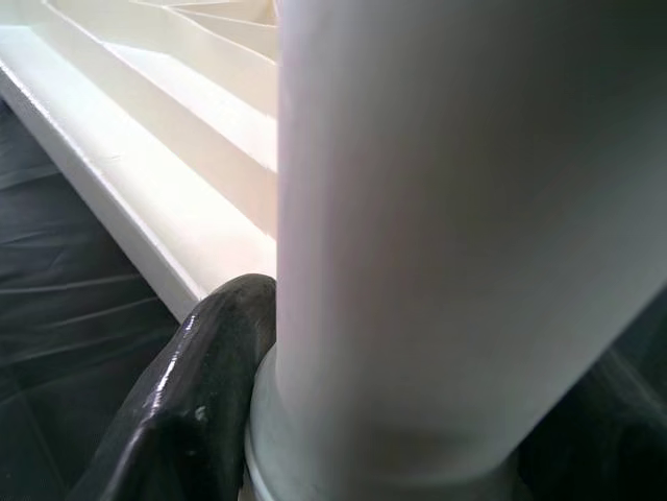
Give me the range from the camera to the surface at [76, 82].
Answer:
The depth is 22.5 cm.
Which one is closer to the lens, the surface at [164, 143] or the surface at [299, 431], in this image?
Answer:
The nearer one is the surface at [299, 431].
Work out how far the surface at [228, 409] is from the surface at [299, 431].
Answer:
Roughly 1.1 cm.
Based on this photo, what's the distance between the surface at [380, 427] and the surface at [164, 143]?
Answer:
Roughly 18.7 cm.
